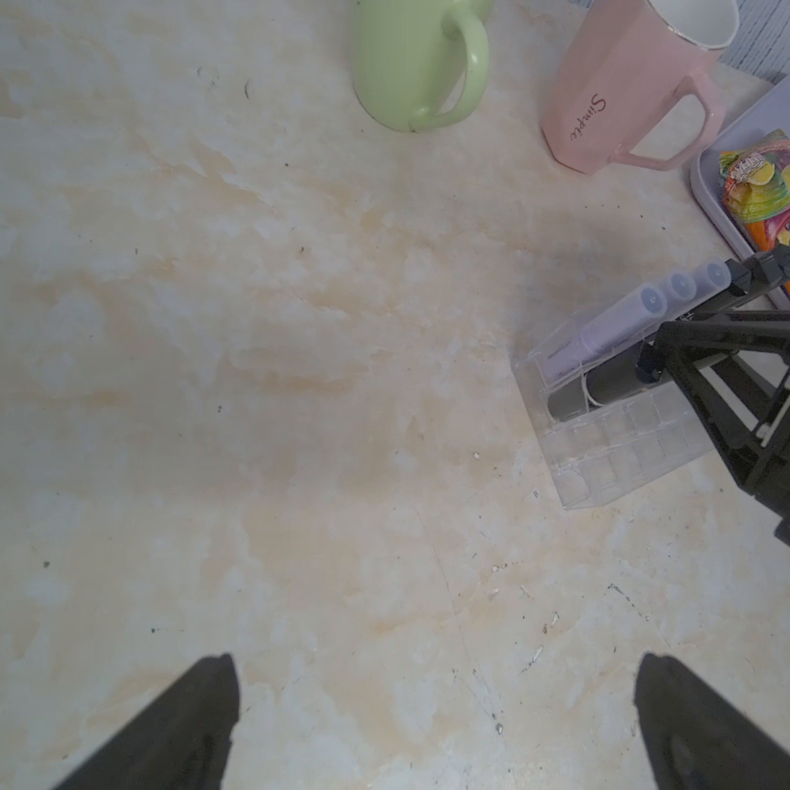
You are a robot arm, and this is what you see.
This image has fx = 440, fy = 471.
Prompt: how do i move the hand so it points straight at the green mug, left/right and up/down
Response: That's 0.002m to the left and 0.152m up.

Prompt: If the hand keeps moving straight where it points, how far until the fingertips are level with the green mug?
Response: About 0.245m, forward only.

